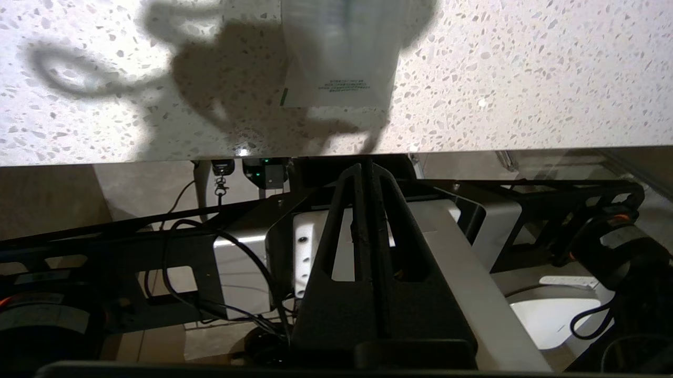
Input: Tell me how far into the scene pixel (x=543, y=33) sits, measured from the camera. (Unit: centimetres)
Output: About 20.6 cm.
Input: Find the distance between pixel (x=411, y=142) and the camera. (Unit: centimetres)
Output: About 23.4 cm.
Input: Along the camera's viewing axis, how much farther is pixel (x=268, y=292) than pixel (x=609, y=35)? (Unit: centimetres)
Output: About 18.2 cm.
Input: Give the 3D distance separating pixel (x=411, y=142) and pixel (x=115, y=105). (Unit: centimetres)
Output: About 17.6 cm.
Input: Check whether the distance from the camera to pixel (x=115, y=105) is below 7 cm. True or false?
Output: False.
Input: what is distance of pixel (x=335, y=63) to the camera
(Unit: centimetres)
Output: About 17.6 cm.
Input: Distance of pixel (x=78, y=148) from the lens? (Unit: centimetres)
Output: About 18.7 cm.
